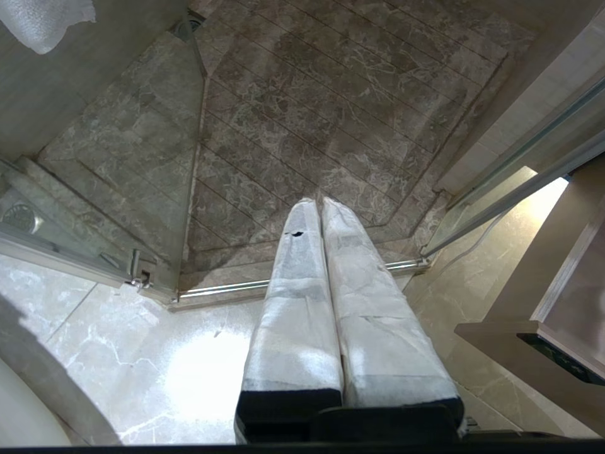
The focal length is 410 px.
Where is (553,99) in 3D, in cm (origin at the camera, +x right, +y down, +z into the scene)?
(34.8, -17.8, 59.6)

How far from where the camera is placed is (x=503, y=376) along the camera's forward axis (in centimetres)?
91.6

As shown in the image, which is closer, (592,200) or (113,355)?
(592,200)

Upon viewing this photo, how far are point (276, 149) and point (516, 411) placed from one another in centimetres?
78.9

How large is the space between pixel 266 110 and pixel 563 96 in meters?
0.636

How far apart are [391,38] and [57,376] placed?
1.117m

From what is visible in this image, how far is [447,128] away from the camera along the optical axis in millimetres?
1039

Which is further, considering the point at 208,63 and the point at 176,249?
the point at 208,63

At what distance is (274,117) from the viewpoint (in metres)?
1.019

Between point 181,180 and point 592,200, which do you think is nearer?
point 592,200

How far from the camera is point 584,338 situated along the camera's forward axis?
689 millimetres

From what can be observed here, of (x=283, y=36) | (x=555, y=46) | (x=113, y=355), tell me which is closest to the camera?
(x=555, y=46)

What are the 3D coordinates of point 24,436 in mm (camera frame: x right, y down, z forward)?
(-475, 356, 672)

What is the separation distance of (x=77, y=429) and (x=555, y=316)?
0.893 metres

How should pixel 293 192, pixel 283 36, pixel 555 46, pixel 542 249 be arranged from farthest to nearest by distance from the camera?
pixel 283 36, pixel 293 192, pixel 542 249, pixel 555 46

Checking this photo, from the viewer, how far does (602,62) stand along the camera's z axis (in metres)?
0.510

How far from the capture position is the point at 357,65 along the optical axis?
107.3 centimetres

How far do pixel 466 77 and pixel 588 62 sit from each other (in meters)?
0.585

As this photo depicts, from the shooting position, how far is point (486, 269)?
3.216 feet

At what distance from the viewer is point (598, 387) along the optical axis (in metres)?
0.515

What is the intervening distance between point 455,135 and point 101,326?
92.7 cm

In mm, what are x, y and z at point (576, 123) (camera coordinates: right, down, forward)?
(385, -146, 604)

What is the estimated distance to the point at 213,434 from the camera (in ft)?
2.601
